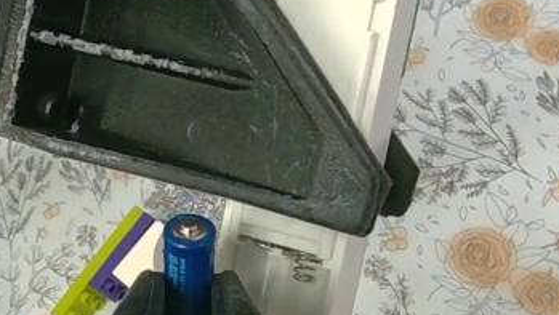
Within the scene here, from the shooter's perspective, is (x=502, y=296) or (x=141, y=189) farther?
(x=141, y=189)

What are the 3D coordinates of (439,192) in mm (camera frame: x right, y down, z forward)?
(104, 24, 474)

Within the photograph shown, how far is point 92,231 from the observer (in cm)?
51.4

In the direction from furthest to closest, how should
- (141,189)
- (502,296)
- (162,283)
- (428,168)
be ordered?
(141,189) > (428,168) > (502,296) > (162,283)

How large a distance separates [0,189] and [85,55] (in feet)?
1.444

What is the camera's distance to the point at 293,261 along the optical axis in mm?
150

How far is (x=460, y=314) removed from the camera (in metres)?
0.436

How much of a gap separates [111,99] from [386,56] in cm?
6.0

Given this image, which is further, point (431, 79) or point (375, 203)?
point (431, 79)

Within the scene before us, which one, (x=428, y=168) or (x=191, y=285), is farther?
(x=428, y=168)

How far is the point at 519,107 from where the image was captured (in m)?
0.492

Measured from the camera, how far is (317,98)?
138 mm

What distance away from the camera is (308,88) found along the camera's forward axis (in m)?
0.138

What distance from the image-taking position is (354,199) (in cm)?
13.7

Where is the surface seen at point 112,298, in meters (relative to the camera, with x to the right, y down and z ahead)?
(-0.118, 0.099, 0.474)

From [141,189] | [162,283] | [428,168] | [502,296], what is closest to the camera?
[162,283]

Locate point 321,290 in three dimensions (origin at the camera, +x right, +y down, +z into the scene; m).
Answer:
(0.009, 0.028, 0.149)

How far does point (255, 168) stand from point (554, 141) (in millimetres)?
379

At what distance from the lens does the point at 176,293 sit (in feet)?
0.448

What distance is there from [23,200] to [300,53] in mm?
456

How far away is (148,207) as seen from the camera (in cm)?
51.3

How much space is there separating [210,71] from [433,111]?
37.9 centimetres
